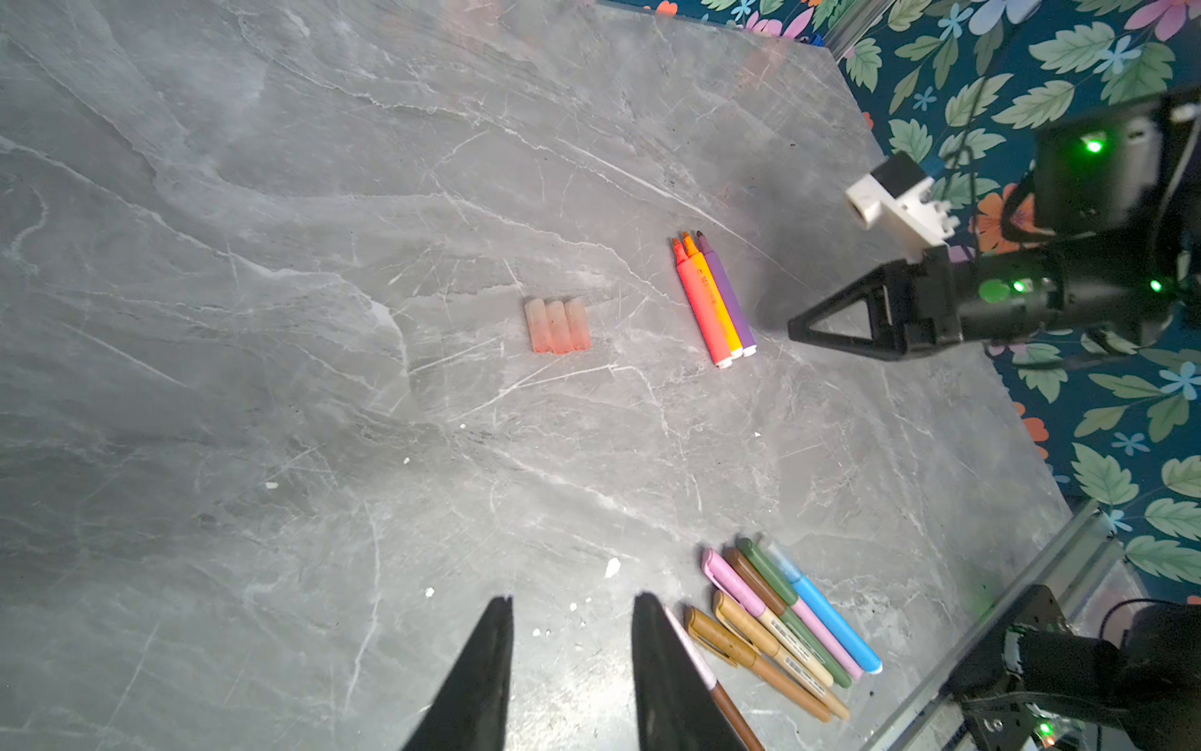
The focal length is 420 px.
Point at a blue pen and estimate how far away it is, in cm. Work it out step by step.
Pixel: (857, 648)
Edges: (758, 537), (878, 672)
Size in pixels = √((878 - 758)² + (672 - 537)²) = 181 px
Real size ≈ 13.7 cm
Depth = focal length · real size / size in pixels = 420 · 13.7 / 181 = 31.8 cm
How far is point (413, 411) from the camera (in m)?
0.273
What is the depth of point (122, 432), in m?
0.217
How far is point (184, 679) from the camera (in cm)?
20.0
